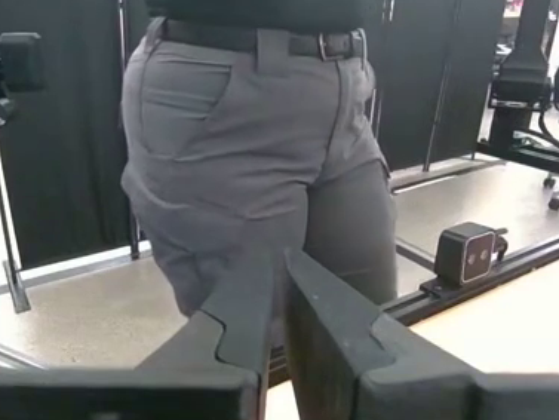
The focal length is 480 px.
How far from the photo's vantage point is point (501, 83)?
0.902 meters

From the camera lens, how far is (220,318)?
7.2 cm

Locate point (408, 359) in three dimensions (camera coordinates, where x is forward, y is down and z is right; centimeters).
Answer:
(6.4, 1.9, 1.6)

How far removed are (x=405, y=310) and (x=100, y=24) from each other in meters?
1.320

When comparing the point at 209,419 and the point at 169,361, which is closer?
the point at 209,419

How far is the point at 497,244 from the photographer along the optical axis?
49.5cm

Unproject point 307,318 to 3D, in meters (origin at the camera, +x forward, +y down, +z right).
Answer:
(0.082, 0.018, 0.004)

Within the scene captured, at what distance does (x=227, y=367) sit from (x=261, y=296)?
23 millimetres

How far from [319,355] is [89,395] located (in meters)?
0.049

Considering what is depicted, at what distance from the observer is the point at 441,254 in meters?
0.482

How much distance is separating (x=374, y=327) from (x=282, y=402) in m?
0.265

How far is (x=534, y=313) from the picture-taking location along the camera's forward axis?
434mm

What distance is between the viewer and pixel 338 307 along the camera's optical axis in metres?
0.078

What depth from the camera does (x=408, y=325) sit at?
41.6 centimetres

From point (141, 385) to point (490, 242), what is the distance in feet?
1.629

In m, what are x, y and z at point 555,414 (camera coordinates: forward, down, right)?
(0.037, 0.015, 0.020)

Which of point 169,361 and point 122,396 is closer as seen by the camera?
point 122,396

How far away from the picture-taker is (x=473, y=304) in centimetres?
44.9

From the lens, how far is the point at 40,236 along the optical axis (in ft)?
4.963
